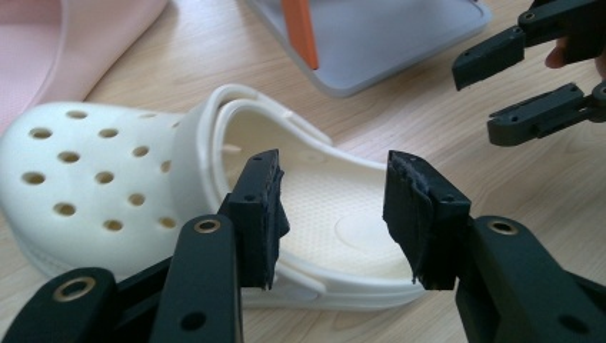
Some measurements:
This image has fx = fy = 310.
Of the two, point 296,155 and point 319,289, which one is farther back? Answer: point 296,155
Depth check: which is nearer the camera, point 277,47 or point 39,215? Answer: point 39,215
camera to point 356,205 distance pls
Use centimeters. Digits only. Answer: 20.0
